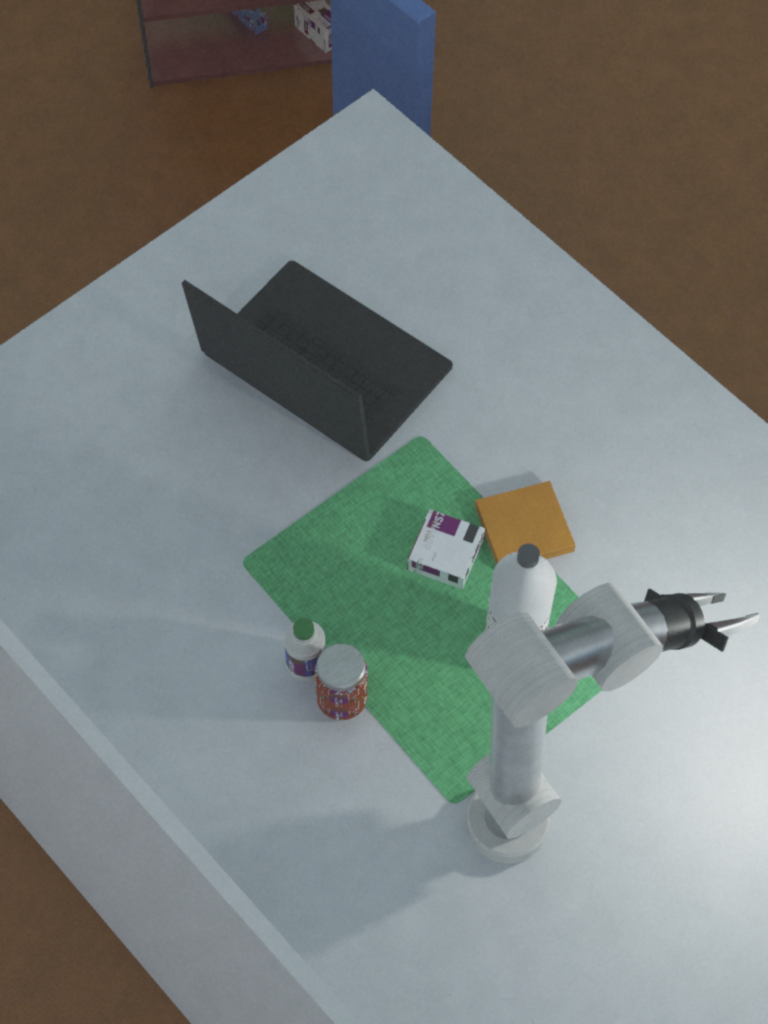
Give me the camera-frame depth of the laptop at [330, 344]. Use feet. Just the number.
9.7
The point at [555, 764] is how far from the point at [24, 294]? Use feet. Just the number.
6.4
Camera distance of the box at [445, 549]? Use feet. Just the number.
9.0
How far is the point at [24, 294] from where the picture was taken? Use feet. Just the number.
13.3
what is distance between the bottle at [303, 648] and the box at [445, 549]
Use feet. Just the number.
0.9
